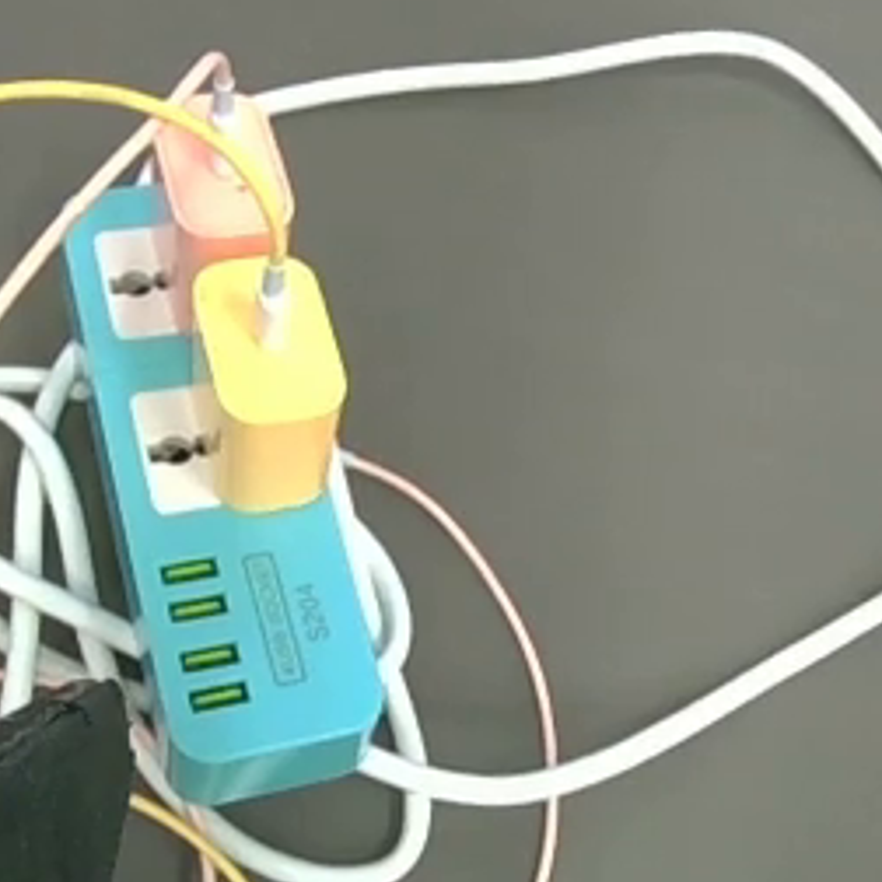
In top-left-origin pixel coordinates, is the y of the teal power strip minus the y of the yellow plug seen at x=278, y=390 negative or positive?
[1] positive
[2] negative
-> 1
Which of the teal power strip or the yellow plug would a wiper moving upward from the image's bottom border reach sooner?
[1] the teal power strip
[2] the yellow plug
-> 1
